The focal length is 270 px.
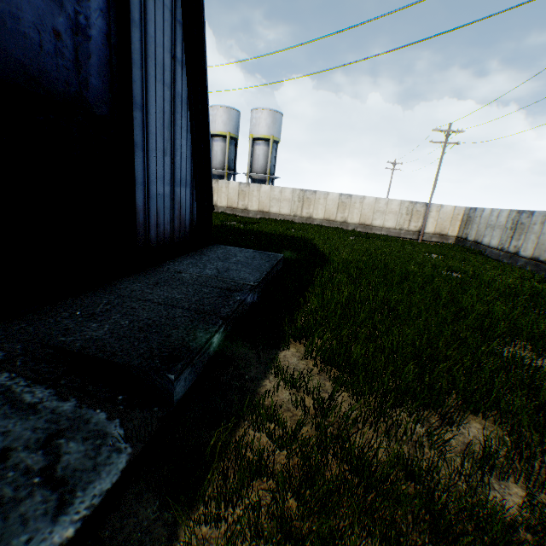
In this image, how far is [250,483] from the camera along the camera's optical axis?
2916mm

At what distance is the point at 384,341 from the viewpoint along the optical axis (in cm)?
579

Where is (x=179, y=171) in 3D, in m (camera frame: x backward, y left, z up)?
(-8.97, 3.07, 3.35)

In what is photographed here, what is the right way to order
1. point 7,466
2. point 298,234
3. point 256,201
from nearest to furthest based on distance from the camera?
point 7,466 < point 298,234 < point 256,201

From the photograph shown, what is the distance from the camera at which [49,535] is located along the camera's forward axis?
87.4 inches

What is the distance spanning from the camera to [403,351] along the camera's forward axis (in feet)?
18.1

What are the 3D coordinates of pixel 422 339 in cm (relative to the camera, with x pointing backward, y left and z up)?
(-614, -337, -151)

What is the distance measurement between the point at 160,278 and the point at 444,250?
69.8 ft

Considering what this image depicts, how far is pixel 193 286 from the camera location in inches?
263

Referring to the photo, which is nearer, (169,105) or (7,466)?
(7,466)

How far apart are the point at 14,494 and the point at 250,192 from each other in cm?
2992

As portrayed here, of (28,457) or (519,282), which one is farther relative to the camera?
(519,282)

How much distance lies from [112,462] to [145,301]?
3.18 meters

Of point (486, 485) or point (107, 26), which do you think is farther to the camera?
point (107, 26)

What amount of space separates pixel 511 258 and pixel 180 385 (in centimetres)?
2297

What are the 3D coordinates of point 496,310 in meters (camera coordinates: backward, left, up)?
(-8.41, -6.90, -1.14)

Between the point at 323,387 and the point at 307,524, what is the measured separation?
2.10 m

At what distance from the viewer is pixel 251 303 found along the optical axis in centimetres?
707

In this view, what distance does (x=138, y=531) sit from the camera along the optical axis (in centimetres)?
248

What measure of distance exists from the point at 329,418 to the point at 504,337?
628 cm

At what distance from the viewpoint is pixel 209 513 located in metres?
2.69

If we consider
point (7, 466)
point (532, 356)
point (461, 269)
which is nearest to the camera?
point (7, 466)

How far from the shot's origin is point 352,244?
1806cm
